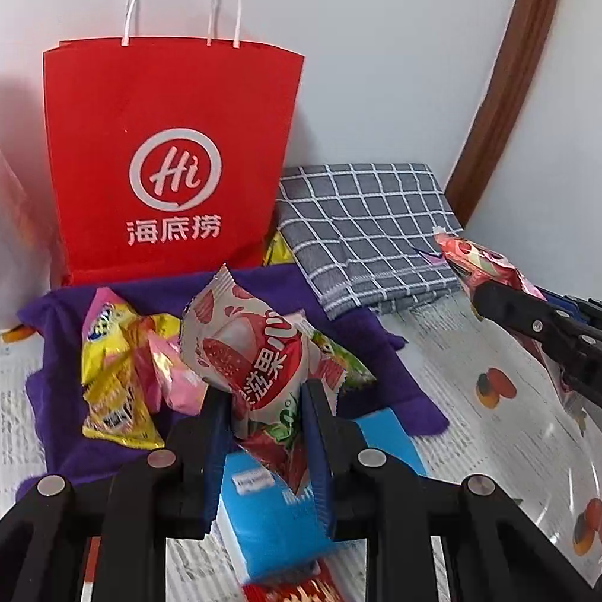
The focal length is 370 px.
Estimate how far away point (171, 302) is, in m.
0.383
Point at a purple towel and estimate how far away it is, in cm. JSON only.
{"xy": [54, 391], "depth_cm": 26.2}
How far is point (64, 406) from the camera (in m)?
0.263
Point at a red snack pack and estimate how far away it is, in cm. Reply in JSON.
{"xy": [239, 346], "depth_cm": 11.5}
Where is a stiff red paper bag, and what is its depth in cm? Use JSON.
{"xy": [166, 134], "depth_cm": 28.3}
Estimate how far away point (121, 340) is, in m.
0.276
